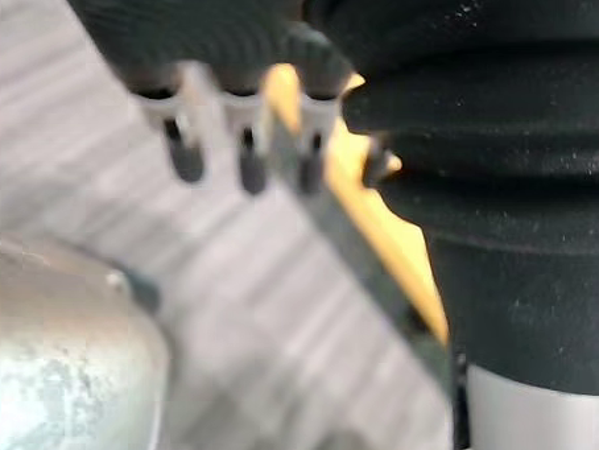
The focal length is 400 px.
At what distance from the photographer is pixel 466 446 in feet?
0.265

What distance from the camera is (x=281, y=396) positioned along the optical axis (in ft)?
1.872

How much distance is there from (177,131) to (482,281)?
12.4 cm

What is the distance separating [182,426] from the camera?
489mm

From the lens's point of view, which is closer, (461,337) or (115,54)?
(461,337)

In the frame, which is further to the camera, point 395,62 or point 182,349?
point 182,349

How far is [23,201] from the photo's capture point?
0.451 meters

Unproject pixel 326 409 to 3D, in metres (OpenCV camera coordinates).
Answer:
(0.042, 0.291, 0.603)

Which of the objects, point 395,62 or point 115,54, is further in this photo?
point 115,54

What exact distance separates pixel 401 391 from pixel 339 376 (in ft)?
0.440

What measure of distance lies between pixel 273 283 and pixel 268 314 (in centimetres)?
4.9

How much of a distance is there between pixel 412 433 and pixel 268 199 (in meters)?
0.473

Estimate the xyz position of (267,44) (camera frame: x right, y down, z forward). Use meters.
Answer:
(-0.008, -0.041, 0.094)

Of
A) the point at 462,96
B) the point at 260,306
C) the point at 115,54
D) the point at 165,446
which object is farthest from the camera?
the point at 260,306

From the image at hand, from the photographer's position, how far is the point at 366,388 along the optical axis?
0.649 meters

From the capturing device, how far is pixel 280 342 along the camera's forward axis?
58.8cm

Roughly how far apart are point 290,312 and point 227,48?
1.778 ft

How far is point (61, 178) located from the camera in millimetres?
479

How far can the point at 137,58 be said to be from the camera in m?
0.100

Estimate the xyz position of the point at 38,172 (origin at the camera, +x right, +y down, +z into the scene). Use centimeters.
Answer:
(-31.7, -6.4, 46.6)

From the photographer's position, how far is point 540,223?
54 mm

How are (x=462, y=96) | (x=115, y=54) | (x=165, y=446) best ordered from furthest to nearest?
(x=165, y=446)
(x=115, y=54)
(x=462, y=96)
